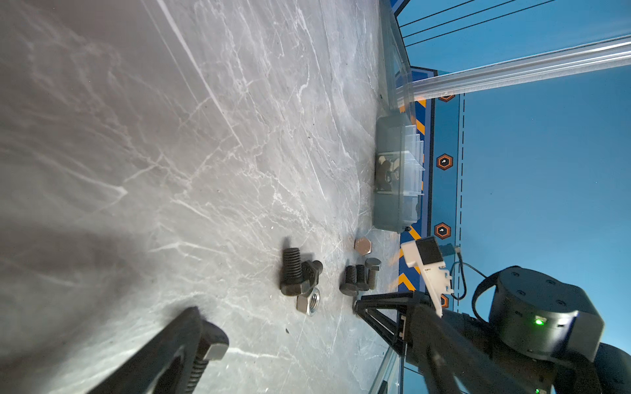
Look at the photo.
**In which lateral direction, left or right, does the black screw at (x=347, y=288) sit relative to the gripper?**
right

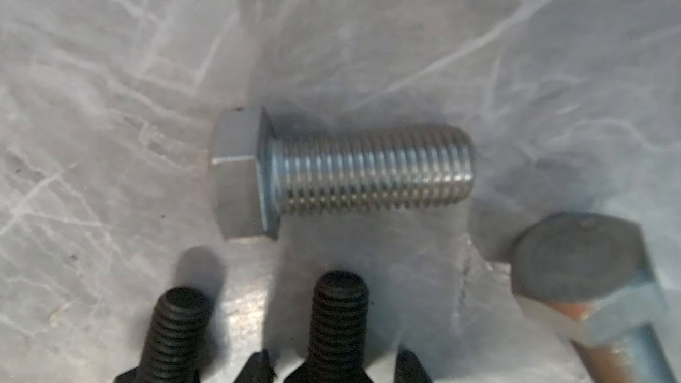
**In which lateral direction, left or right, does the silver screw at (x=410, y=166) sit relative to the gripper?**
right

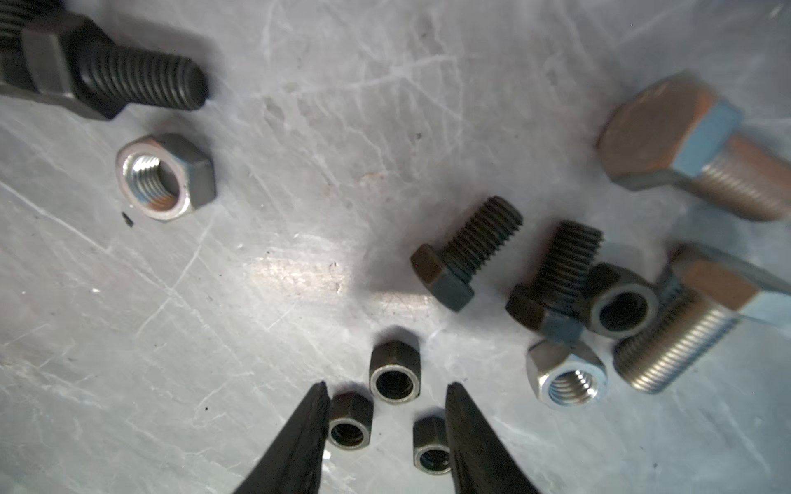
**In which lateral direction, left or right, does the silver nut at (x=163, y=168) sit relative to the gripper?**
left

